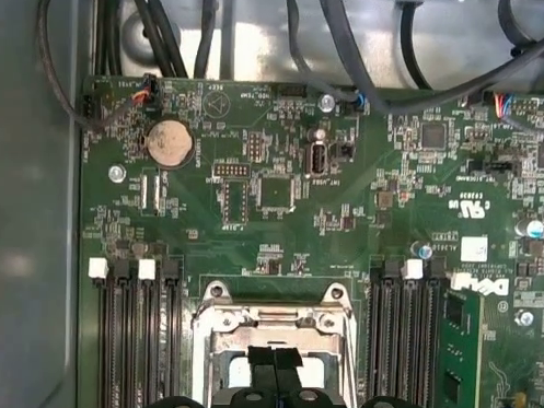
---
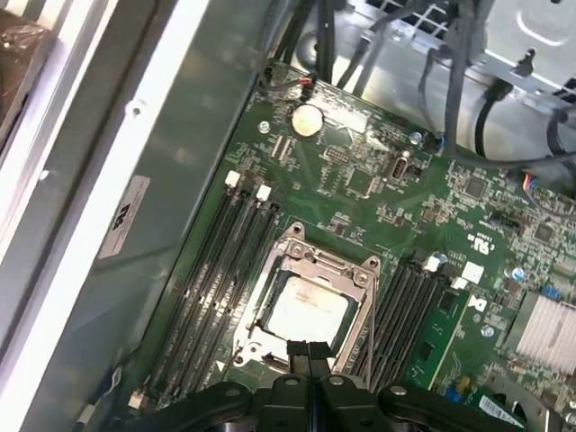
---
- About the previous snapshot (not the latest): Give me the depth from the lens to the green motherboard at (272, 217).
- Approximately 20.3 centimetres.
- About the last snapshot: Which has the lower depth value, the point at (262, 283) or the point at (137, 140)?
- It looks like the point at (137, 140) is nearer.
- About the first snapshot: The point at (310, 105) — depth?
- 20.4 centimetres from the camera.
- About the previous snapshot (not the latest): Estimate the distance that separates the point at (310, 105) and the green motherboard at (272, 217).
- It comes to 5.5 centimetres.
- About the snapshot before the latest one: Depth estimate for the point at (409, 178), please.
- 21.0 centimetres.
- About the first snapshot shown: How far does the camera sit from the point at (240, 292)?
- Roughly 20.3 centimetres from the viewpoint.
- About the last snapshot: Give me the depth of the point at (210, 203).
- Maybe 23.4 centimetres.
